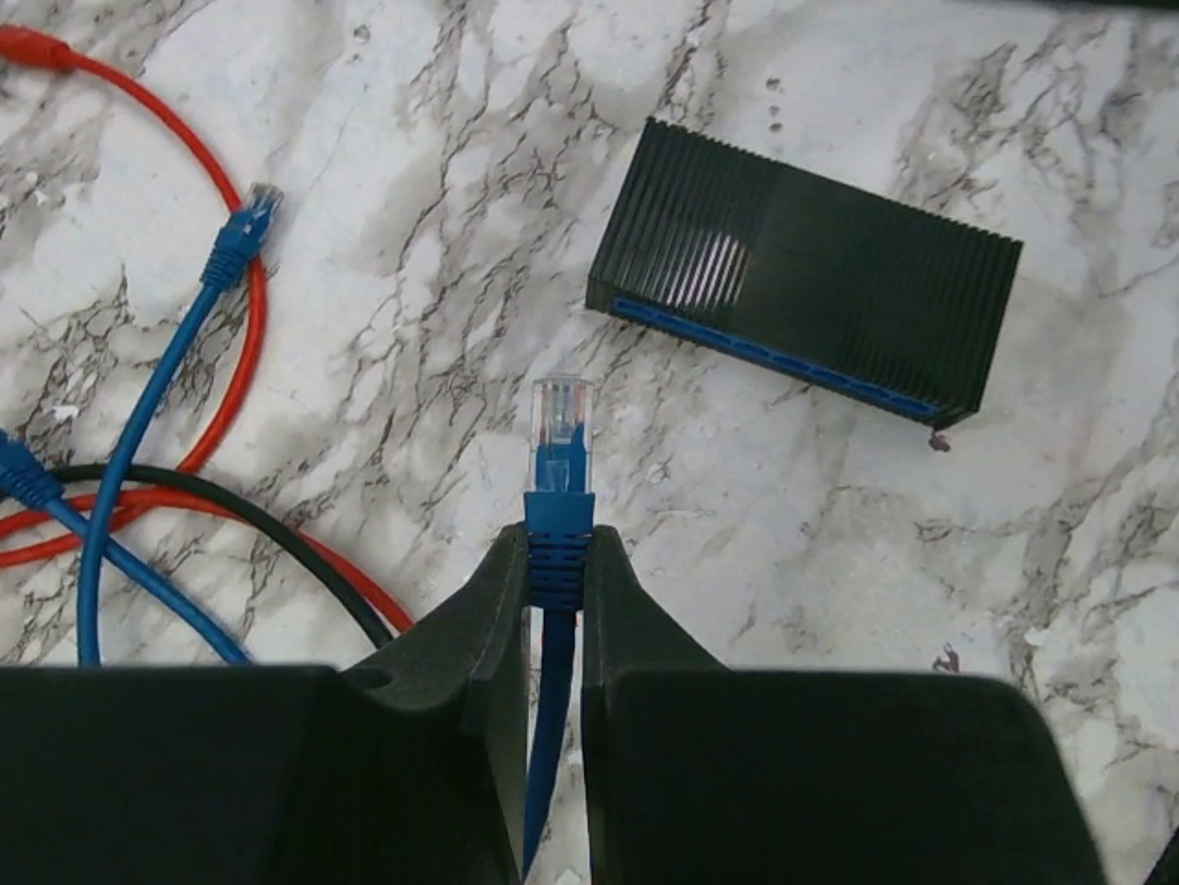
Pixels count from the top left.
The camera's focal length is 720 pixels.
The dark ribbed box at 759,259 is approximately 6.8 centimetres in width.
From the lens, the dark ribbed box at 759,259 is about 24.8 centimetres away.
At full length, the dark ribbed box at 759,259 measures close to 13.7 centimetres.
